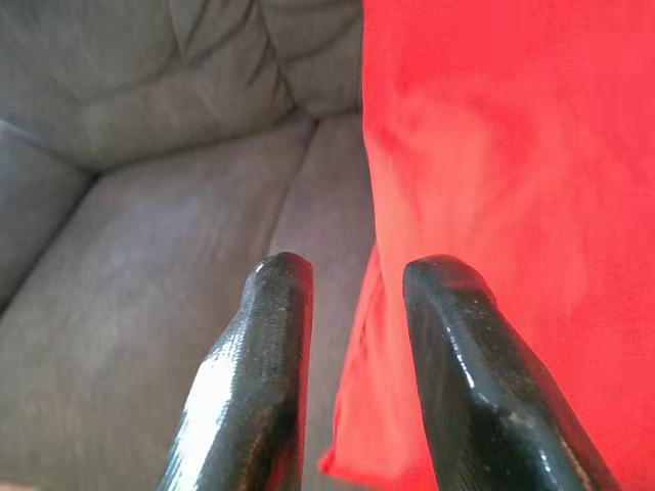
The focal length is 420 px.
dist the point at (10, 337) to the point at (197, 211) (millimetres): 317
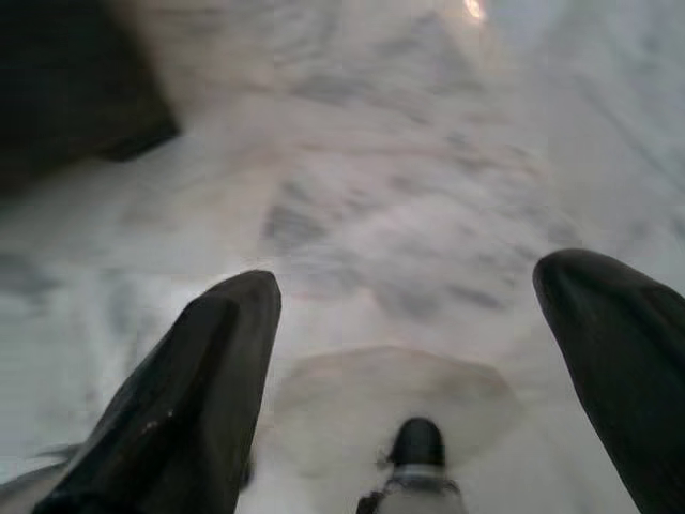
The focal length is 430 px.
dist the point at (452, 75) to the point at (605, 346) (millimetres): 778
